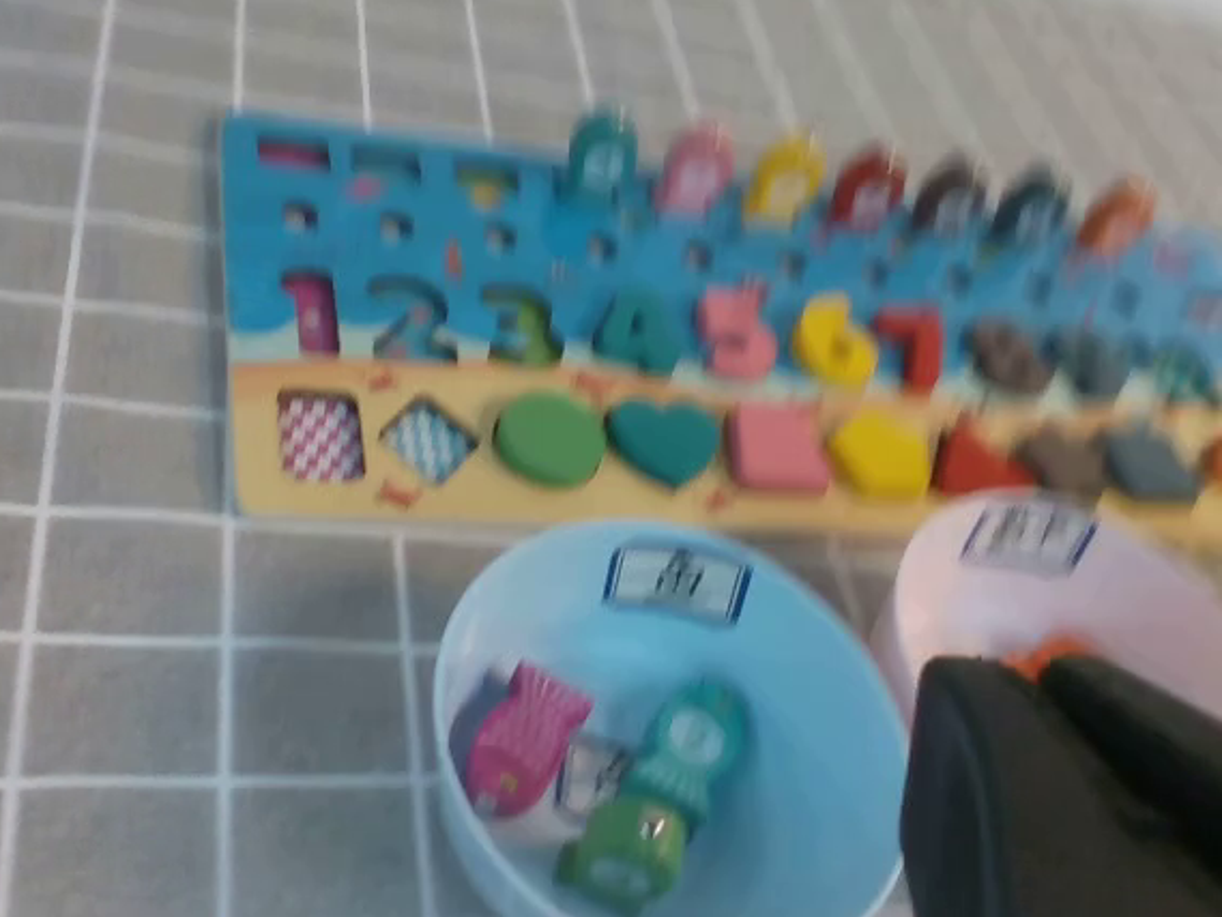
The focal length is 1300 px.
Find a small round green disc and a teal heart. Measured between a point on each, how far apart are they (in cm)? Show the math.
Small round green disc: at (550, 439), depth ≈ 39.6 cm
Teal heart: at (671, 441), depth ≈ 41.0 cm
Offset across the image ≈ 3.8 cm
Depth offset = 41.0 − 39.6 = 1.4 cm
Distance = √(offset across the image² + depth offset²) = √(3.8² + 1.4²) = 4.0 cm
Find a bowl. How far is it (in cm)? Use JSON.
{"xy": [632, 610], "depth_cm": 35.8}
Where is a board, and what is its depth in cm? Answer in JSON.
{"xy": [417, 284], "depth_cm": 43.5}
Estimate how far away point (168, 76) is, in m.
0.469
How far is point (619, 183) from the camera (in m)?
0.490
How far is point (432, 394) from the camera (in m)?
0.405
